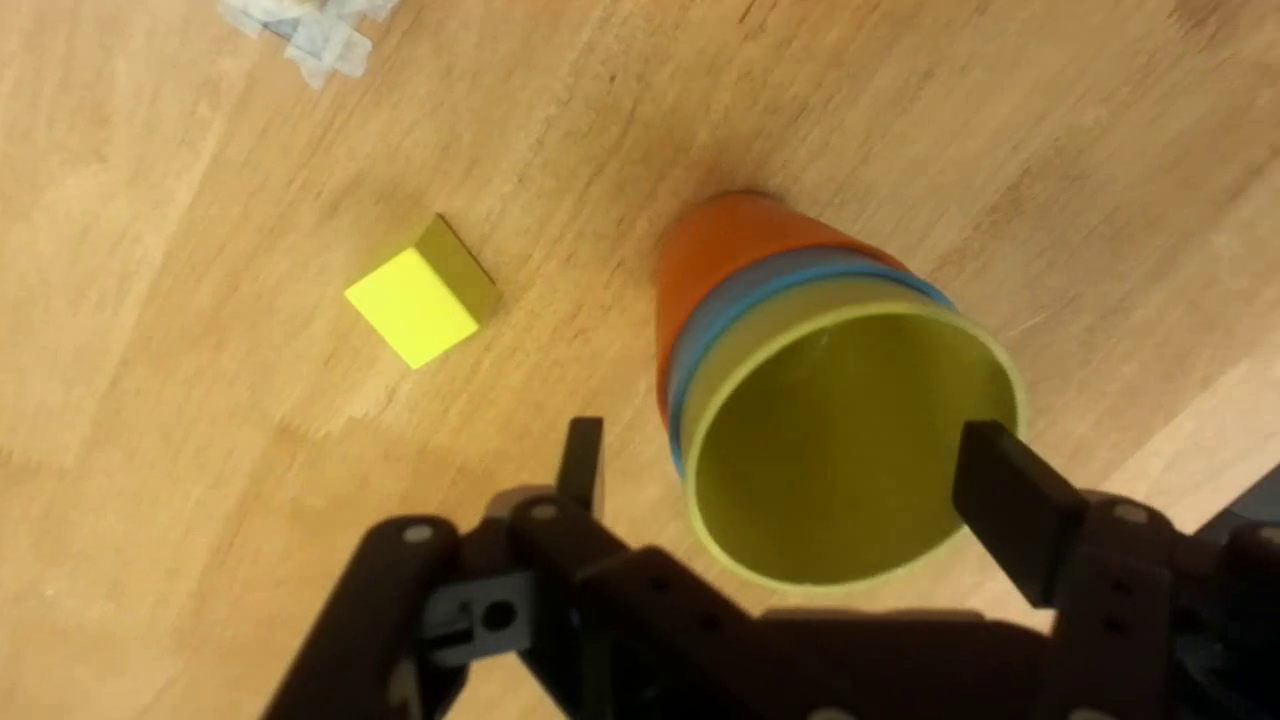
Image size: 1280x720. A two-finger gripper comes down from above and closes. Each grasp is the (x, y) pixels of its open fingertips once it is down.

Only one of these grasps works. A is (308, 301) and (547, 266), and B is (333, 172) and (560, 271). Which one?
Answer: A

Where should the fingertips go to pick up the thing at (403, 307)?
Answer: [[311, 235], [532, 326]]

